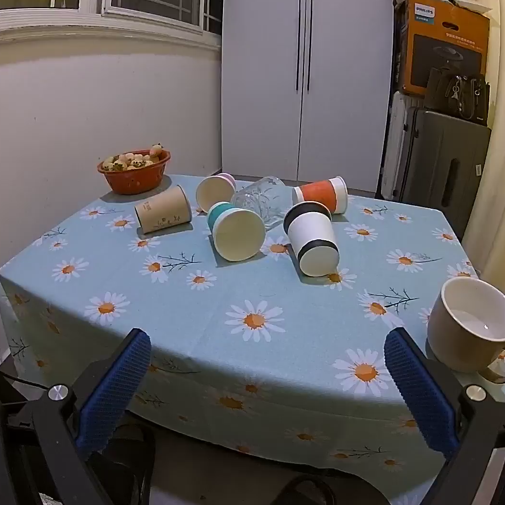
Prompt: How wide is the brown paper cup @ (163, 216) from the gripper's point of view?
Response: 6.0cm

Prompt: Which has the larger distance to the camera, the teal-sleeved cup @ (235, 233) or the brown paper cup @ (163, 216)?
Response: the brown paper cup

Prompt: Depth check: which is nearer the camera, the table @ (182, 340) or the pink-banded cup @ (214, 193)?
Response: the table

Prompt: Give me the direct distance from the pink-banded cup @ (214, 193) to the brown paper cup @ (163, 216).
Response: 10.6cm

